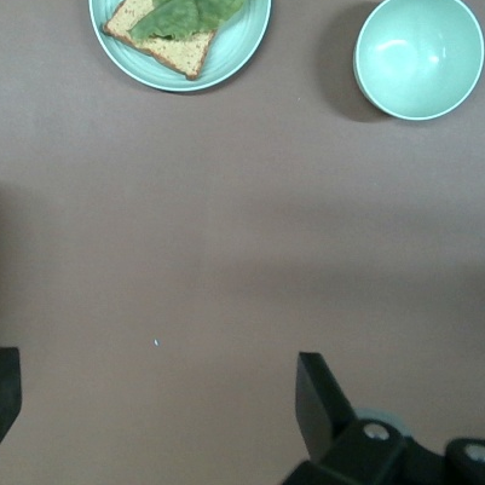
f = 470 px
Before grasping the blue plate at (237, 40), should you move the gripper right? Yes
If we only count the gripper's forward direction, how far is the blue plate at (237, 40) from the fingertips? 38.6 cm in the pointing direction.
